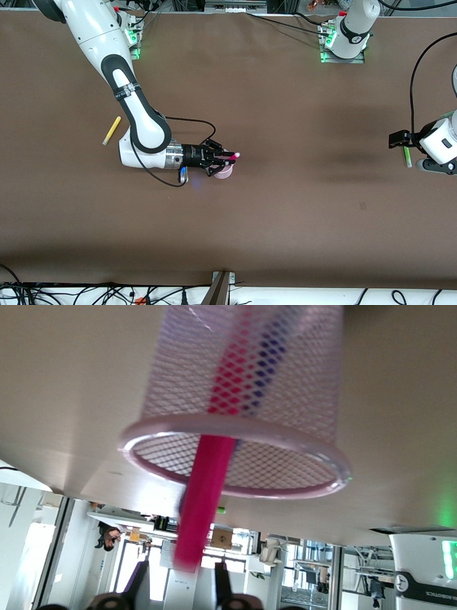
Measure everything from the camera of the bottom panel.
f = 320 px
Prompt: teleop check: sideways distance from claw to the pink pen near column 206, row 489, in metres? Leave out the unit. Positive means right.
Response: 0.011

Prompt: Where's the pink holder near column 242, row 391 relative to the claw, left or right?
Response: right

